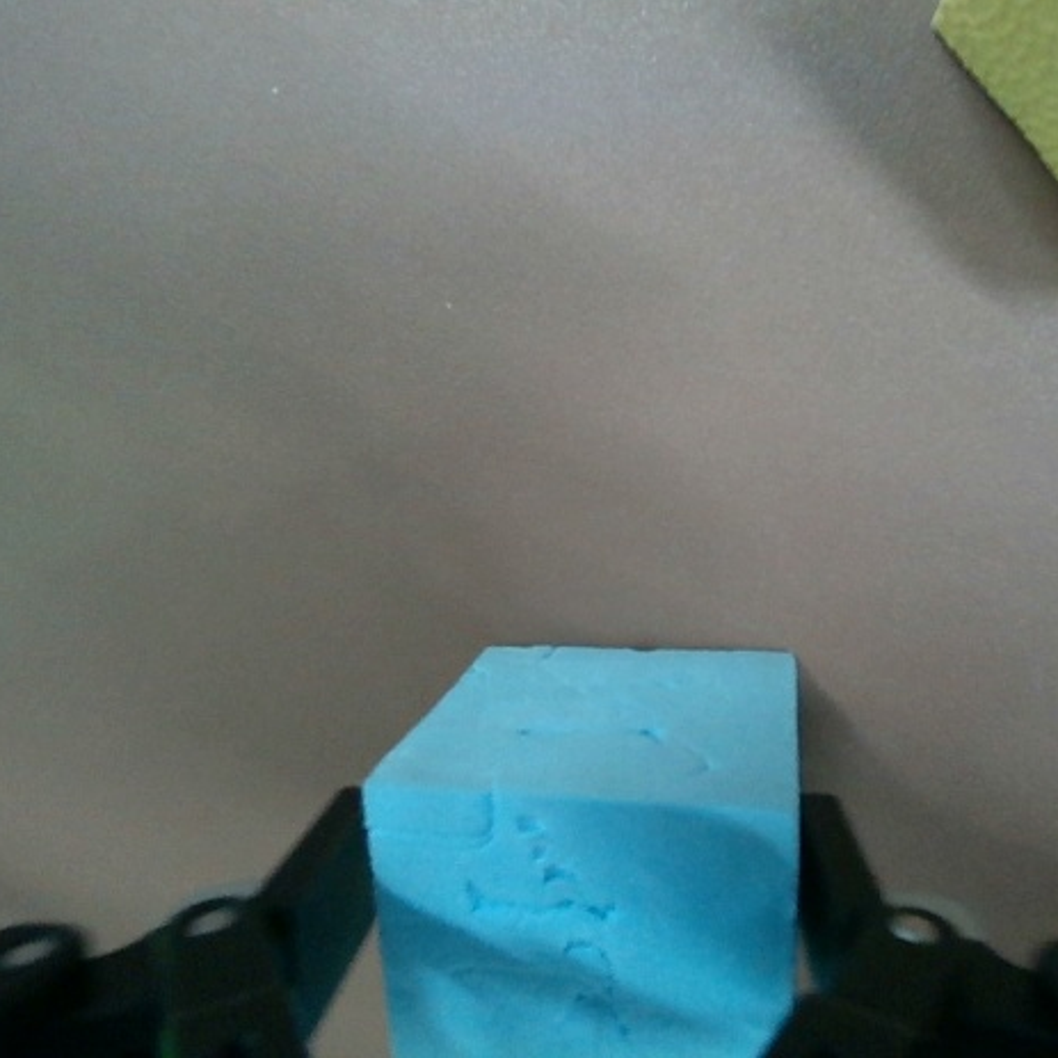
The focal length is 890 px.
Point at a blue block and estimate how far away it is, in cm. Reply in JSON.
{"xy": [583, 823], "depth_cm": 12.0}
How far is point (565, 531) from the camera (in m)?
0.172
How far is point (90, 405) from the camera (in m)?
0.183
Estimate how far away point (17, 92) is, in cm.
17.0
